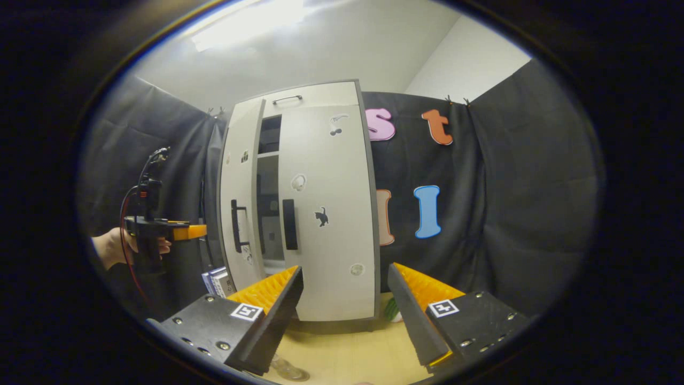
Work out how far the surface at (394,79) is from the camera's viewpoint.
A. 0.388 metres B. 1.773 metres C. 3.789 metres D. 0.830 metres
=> B.
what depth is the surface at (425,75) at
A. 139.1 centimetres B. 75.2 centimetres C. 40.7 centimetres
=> A.
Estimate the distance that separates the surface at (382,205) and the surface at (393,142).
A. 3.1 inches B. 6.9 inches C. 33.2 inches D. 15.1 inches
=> D.
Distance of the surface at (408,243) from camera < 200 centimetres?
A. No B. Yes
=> B.
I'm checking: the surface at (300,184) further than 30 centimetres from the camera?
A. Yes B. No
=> A.
